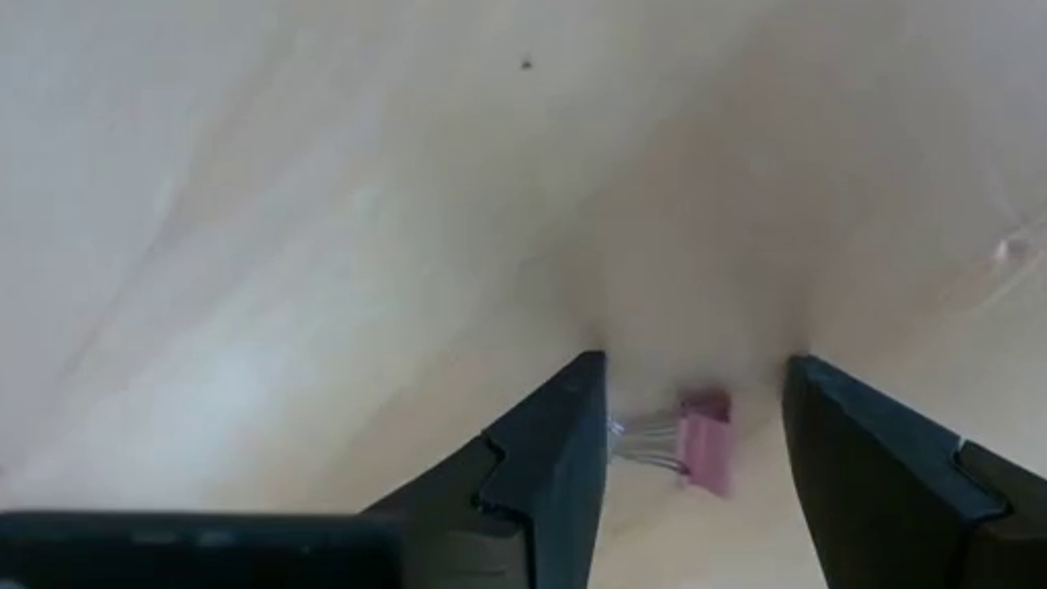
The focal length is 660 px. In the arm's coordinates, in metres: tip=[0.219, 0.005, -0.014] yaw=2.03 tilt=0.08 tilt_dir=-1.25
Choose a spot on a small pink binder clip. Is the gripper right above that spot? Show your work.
Small pink binder clip: pixel (698, 442)
Going straight down, the gripper lands at: (678, 362)
Offset right in the image ≈ 0.004 m
Offset up in the image ≈ -0.017 m
Image right, in the arm's axes = (cos(yaw), sin(yaw)) = (cos(2.03), sin(2.03)) = (-0.443, 0.896)
Image up, in the arm's axes = (-sin(yaw), cos(yaw)) = (-0.896, -0.443)
Move = offset right × image right + offset up × image up = 0.004 × (-0.443, 0.896) + (-0.017) × (-0.896, -0.443) = (0.013, 0.011) m
New position = tip + move = (0.219, 0.005) + (0.013, 0.011) = (0.232, 0.016) m
Length of the move = √(0.013² + 0.011²) = 0.017 m
Lined up (within 0.02 m)? 0.017 < 0.02, so yes
